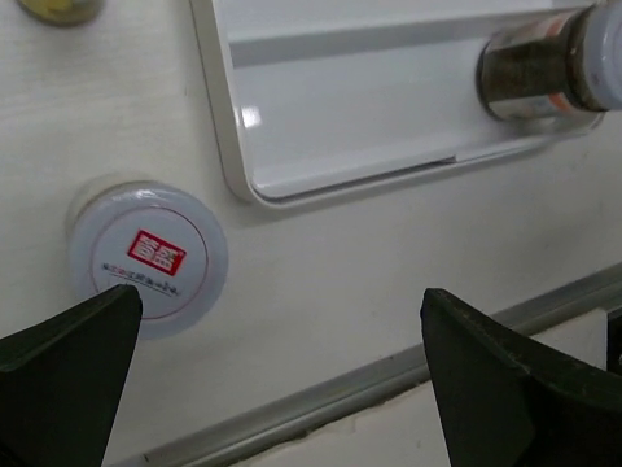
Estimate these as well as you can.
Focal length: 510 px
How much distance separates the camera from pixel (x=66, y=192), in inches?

The camera is 10.2 in from pixel (x=66, y=192).

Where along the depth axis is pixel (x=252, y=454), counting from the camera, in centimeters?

Approximately 33.2 cm.

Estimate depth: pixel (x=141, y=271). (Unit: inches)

I'd say 7.5 in.

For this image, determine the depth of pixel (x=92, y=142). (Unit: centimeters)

Its depth is about 26.2 cm.

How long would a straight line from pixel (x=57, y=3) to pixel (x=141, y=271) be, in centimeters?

It comes to 12.2 cm.

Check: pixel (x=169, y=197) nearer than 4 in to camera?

No

